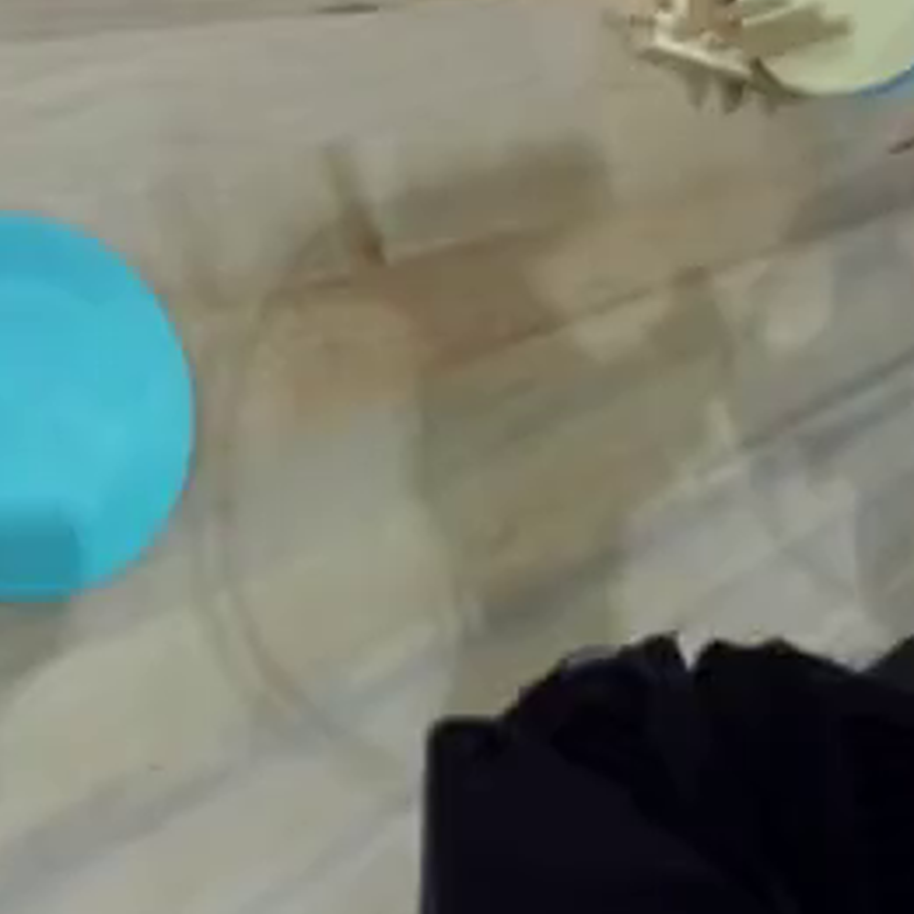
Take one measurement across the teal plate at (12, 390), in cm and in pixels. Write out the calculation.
Actual size ≈ 11.5 cm
Opposite edges: (12, 215), (12, 600)
Apparent size = 600 − 215 = 385 px
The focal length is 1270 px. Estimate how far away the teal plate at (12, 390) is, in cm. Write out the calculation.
Depth = focal length × actual size / apparent size = 1270 × 11.5 / 385 = 37.9 cm
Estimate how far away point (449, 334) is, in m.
0.507
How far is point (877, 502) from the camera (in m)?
0.732
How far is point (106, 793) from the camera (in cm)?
41.8
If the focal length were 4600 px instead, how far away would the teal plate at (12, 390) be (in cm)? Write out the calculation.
Depth = focal length × actual size / apparent size = 4600 × 11.5 / 385 = 137.4 cm
